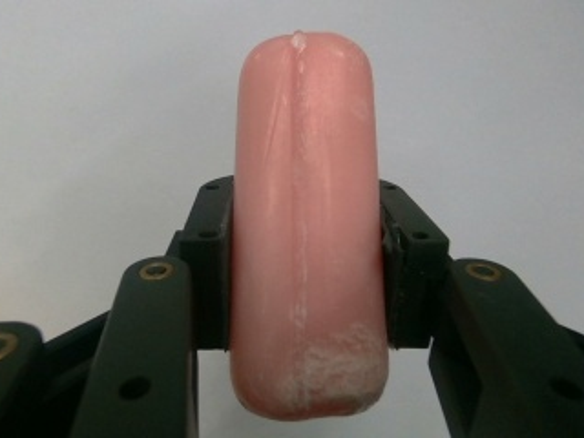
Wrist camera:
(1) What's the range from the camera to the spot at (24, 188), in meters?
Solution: 0.192
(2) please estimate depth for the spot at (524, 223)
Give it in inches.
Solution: 8.2
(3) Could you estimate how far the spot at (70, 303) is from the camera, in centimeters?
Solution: 17.8
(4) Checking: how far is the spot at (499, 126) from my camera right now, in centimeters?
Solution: 22.3
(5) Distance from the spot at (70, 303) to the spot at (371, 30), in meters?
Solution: 0.220
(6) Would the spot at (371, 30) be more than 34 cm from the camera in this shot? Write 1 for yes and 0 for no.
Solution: 0
